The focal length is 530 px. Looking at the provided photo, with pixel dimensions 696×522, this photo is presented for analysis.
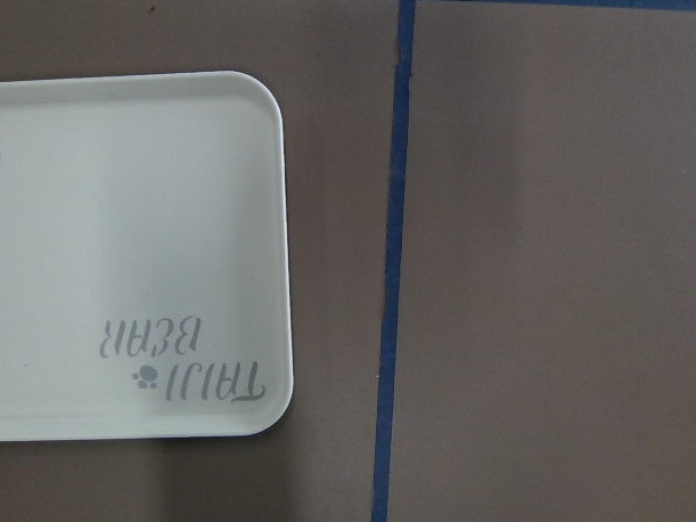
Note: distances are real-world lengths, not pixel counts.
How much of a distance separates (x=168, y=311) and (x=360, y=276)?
0.413ft

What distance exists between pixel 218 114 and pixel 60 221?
0.401 ft

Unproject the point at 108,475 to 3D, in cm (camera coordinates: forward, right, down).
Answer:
(34.4, -15.7, 14.1)

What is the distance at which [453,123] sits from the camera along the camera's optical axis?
33.2 cm

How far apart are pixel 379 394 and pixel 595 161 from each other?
0.20 m

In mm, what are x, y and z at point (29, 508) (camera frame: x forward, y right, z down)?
(346, -211, 164)

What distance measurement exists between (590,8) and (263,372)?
309 millimetres

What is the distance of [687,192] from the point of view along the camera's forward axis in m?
0.33

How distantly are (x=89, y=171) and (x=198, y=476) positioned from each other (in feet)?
0.69

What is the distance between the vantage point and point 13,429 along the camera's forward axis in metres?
0.34

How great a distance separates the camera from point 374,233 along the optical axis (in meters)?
0.34

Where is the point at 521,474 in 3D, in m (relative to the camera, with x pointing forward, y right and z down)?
(0.343, 0.112, 0.139)

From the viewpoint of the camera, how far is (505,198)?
13.18 inches

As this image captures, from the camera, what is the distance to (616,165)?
33.3 centimetres

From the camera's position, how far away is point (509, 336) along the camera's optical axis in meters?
0.34

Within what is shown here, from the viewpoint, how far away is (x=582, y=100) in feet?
1.09

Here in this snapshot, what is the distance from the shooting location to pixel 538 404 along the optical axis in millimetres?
341

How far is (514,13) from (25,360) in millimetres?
383
